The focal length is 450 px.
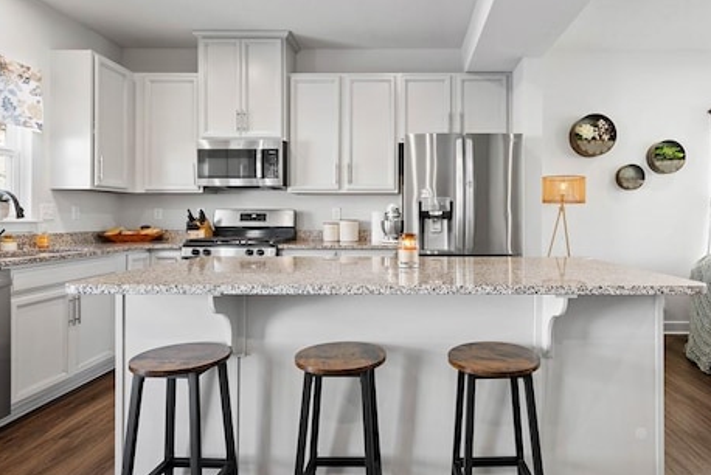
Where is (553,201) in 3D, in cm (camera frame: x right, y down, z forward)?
(160, -29, 349)

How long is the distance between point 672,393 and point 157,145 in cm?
439

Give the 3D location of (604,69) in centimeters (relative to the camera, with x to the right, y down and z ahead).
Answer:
(241, -162, 405)

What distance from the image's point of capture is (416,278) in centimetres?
164

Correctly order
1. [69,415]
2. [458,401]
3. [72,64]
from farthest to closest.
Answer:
[72,64] → [69,415] → [458,401]

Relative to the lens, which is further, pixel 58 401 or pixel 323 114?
pixel 323 114

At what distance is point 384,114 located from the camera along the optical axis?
3914 mm

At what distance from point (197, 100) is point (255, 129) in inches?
22.7

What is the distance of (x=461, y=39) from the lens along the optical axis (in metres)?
3.78

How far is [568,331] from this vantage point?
1741 mm

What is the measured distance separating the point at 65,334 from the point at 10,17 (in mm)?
2113

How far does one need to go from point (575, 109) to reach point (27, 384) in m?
4.63

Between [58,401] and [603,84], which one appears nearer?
[58,401]

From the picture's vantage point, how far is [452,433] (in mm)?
1844

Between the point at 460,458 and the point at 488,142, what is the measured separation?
2365 mm

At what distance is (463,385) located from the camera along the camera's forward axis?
166 cm

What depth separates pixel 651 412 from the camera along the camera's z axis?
5.66ft

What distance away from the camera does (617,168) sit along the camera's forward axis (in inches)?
161

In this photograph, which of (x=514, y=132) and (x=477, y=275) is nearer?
(x=477, y=275)

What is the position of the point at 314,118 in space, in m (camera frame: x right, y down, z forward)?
(-0.35, -1.05, 3.99)

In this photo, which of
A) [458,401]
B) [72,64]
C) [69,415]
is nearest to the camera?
[458,401]

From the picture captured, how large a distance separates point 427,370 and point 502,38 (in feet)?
7.66

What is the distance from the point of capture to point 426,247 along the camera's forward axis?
3.53 meters
